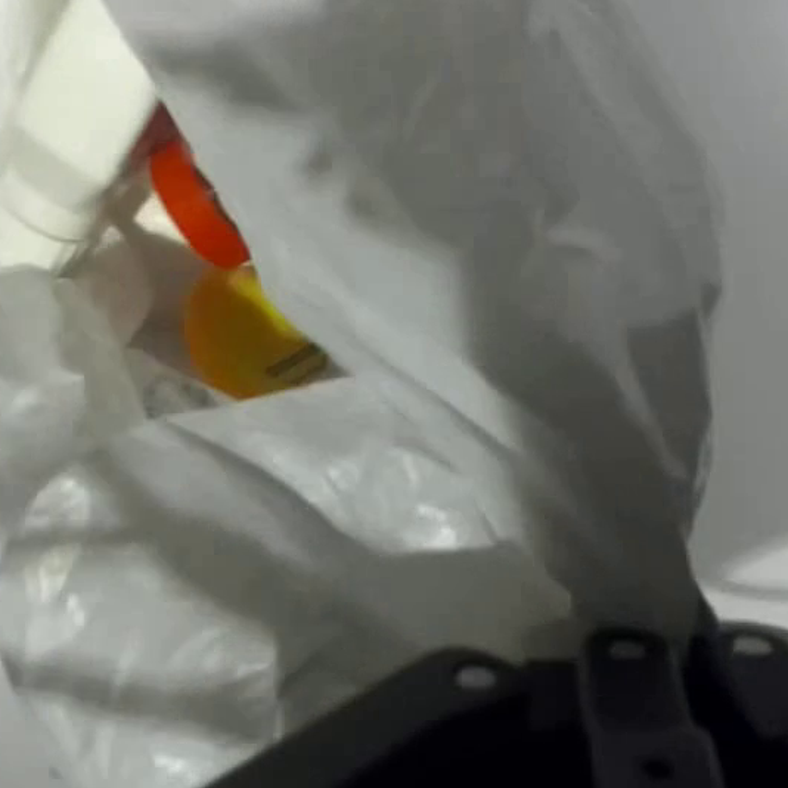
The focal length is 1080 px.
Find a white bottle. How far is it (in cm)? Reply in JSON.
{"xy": [89, 99], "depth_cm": 30.2}
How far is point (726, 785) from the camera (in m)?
0.117
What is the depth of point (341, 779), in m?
0.102
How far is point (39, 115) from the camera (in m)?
0.310
